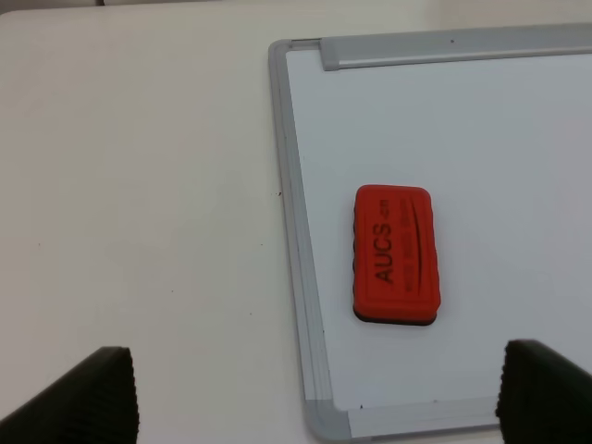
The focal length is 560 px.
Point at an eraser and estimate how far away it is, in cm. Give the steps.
Pixel: (395, 254)
Endpoints: (354, 255), (437, 255)
Apparent size = 437 − 354 = 83 px
Actual size ≈ 4.7 cm
Distance from the camera = focal length × actual size ÷ apparent size = 560 × 4.7 ÷ 83 = 31.7 cm
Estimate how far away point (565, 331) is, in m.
0.311
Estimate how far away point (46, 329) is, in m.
0.311
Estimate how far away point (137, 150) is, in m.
0.388
